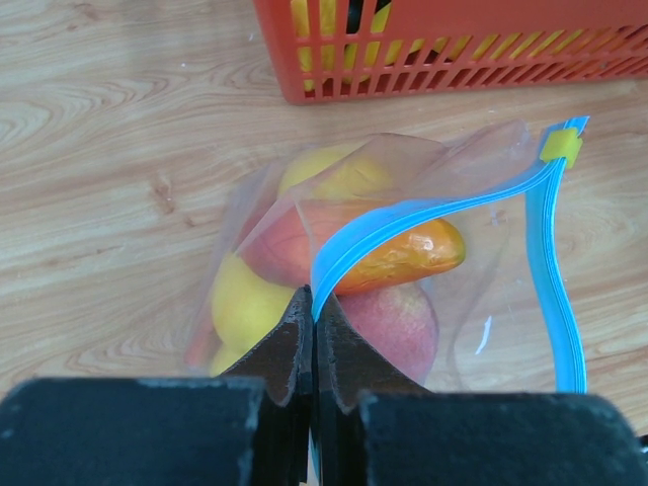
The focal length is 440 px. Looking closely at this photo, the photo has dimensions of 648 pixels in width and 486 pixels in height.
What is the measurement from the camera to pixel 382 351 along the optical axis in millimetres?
229

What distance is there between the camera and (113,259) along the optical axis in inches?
13.84

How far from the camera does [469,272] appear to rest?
368 mm

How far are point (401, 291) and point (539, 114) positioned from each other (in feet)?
0.848

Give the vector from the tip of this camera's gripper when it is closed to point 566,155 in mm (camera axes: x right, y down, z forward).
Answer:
(90, -50, 8)

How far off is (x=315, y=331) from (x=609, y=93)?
1.384ft

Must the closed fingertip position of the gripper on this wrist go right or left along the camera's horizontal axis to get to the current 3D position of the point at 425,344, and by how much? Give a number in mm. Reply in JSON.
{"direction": "right", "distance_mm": 58}

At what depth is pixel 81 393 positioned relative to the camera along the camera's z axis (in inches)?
1.31

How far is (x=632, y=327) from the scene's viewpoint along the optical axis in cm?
36.9

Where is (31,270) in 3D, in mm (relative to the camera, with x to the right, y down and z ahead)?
(-235, 22, 346)

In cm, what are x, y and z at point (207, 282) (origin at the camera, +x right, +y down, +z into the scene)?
(-9.5, 3.2, 35.3)

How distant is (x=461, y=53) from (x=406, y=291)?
7.25 inches

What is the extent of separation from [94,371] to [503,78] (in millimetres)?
412

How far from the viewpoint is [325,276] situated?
0.138 m

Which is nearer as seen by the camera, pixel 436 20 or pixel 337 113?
pixel 436 20

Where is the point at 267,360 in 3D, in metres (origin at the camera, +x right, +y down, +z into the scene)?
(-0.011, 0.023, 0.086)

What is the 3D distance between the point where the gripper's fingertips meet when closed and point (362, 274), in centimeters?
6.6

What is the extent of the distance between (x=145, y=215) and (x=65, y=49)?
0.164 metres

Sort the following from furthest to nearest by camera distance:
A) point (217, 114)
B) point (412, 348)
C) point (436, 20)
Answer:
1. point (217, 114)
2. point (436, 20)
3. point (412, 348)

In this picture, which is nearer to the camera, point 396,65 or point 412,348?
point 412,348

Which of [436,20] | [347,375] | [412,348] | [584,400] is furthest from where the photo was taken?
[436,20]

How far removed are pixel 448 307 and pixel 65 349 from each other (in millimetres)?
309

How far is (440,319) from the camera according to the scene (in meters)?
0.361

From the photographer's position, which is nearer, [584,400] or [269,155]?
[584,400]

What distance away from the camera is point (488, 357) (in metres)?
0.359

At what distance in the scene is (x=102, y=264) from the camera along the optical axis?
1.150 ft

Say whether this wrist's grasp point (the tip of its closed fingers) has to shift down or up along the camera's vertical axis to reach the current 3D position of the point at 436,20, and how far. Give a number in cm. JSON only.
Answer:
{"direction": "up", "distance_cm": 15.3}
